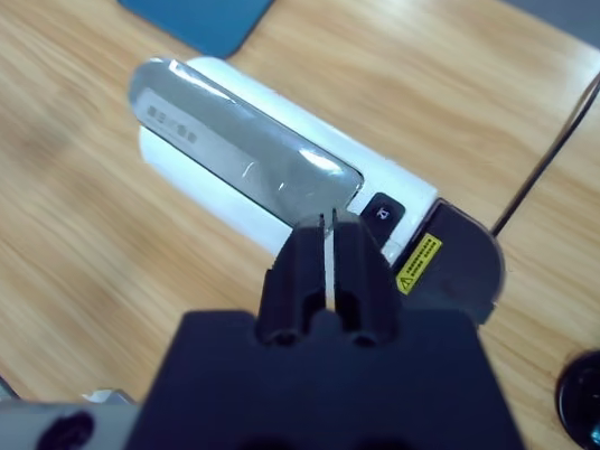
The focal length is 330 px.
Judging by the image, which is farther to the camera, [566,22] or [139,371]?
[566,22]

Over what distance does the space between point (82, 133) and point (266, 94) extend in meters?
0.407

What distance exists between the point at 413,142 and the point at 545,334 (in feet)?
0.883

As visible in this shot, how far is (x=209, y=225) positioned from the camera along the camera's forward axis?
17.67 inches

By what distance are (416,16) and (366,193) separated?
1.212 feet

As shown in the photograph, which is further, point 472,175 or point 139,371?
point 139,371

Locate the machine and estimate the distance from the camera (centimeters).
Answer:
(250,170), 20.7 centimeters

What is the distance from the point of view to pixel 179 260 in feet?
1.477

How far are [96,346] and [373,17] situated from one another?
1.876 ft

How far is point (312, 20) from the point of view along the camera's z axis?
46.1 cm

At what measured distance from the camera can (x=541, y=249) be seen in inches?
14.27

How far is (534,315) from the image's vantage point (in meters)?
0.355

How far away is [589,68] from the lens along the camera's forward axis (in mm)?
378

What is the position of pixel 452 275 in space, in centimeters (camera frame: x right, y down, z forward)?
(10.6, 3.5, 22.3)

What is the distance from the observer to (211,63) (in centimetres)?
24.1

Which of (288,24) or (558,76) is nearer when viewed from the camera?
(558,76)

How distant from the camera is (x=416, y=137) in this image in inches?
16.13

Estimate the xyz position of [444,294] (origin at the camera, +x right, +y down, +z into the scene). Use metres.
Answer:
(0.100, 0.048, 0.222)
